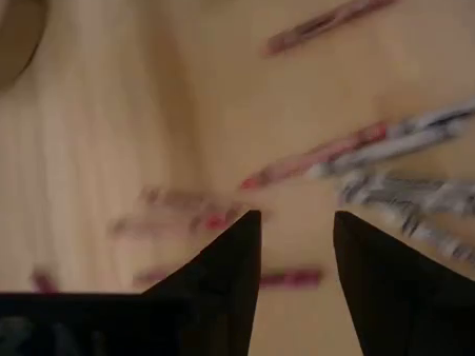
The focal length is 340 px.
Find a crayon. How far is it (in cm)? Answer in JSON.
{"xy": [392, 149], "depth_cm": 18.0}
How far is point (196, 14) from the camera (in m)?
0.242
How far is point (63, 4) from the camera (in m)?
0.291
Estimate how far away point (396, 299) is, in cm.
6.7
